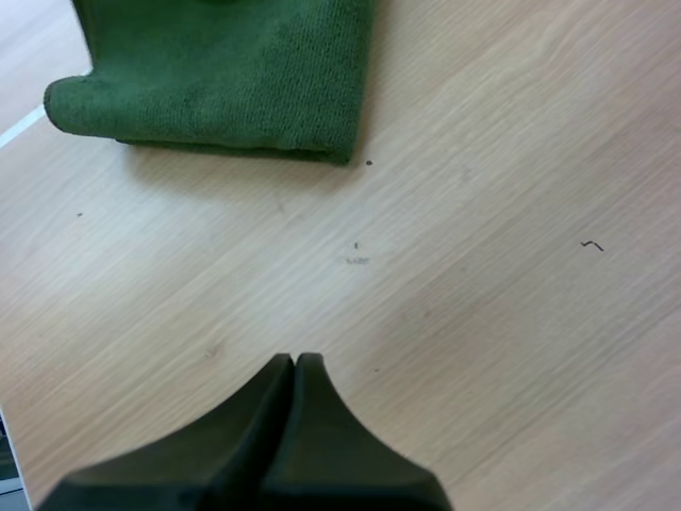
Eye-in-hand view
Operator: Report the depth value at the surface at <508, 42>. I need it in meters. Number only.
Robot: 0.236
Operator: What's the straight distance from the surface at <298, 186> over to the surface at <35, 216> (meters)? Number only.
Robot: 0.184
Operator: What depth would a depth sensor at the camera report for the surface at <298, 186> (meters)? Number only.
Robot: 0.236
Operator: Is it the case that the surface at <433, 81> is closer to the camera than the surface at <665, 309>?
Robot: nope
Operator: Is the surface at <35, 216> nearer the camera than the surface at <549, 201>, or is it the reverse?
Robot: surface at <549, 201>
Operator: What's the depth to the surface at <78, 333> (meters)? Number only.
Robot: 0.238
